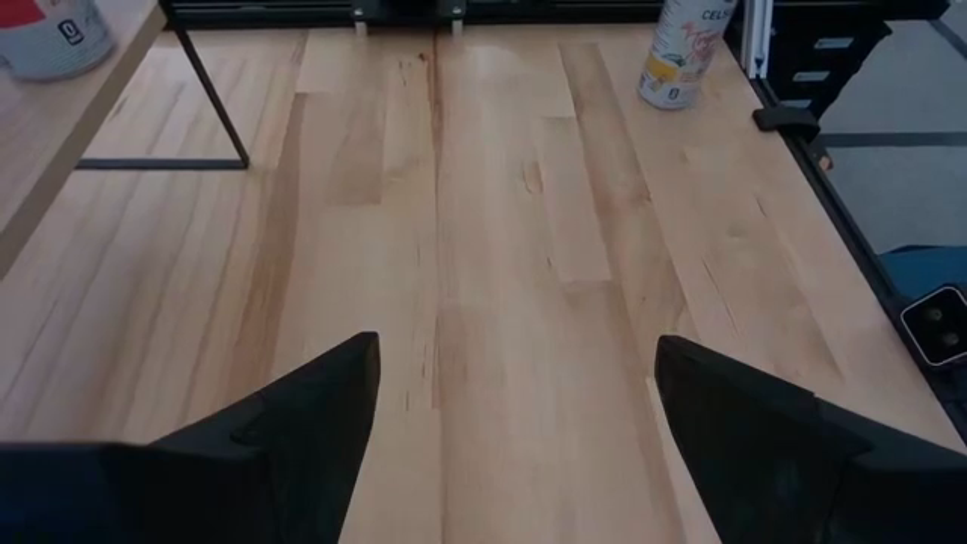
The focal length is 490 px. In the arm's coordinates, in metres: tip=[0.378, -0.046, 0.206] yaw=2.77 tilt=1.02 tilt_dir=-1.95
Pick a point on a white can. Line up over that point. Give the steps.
White can: pixel (692, 21)
Spot straight below the gripper: (501, 541)
Offset right in the image ≈ 0.164 m
Offset up in the image ≈ 0.370 m
Image right, in the arm's axes = (cos(yaw), sin(yaw)) = (cos(2.77), sin(2.77)) = (-0.932, 0.363)
Image up, in the arm's axes = (-sin(yaw), cos(yaw)) = (-0.363, -0.932)
Move = offset right · image right + offset up · image up = 0.164 · (-0.932, 0.363) + 0.370 · (-0.363, -0.932) = (-0.287, -0.285) m
Goal = tip + move = (0.378, -0.046) + (-0.287, -0.285) = (0.091, -0.331) m
Distance to move = √((-0.287)² + (-0.285)²) = 0.404 m
Lined up before moving (within 0.02 m)? 0.404 ≥ 0.02, so no
